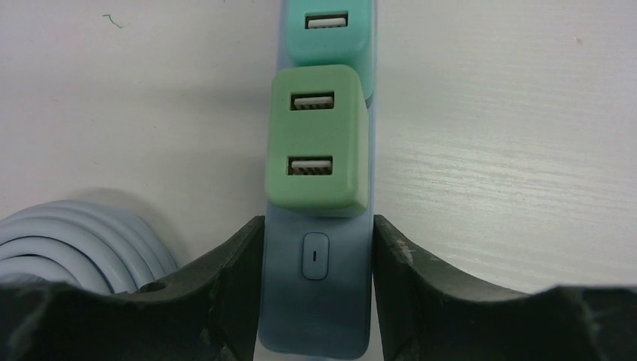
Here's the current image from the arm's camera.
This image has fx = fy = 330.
Rotating the picture 90 degrees counterclockwise, which would sit farther right, the pale blue plastic power strip or the plug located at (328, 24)?
=> The pale blue plastic power strip.
If this image were a map with north pointing up, which of the pale blue plastic power strip or the plug would lie further north?
=> The plug.
